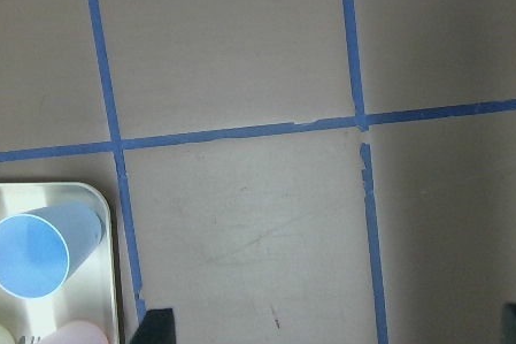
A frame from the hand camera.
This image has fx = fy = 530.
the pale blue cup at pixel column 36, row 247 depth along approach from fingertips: 34.0 cm
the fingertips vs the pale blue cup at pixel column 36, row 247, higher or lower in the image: lower
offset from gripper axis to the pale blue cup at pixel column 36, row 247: left: 26.2 cm; down: 9.8 cm
